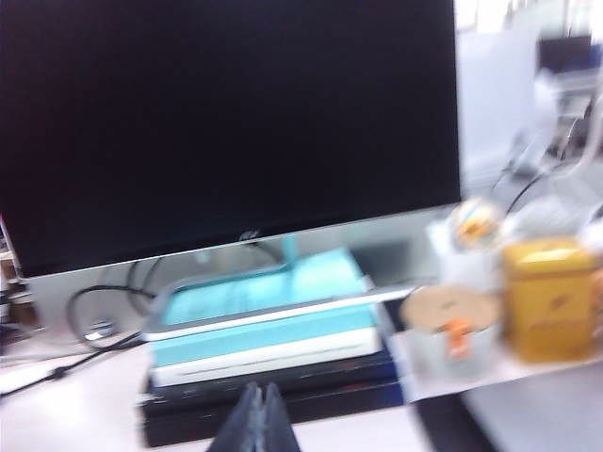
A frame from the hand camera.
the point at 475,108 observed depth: 68 centimeters
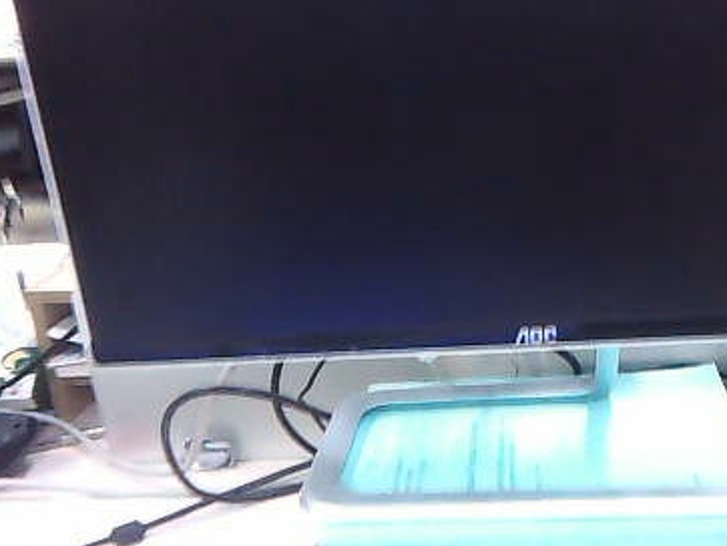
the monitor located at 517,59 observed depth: 46 centimeters
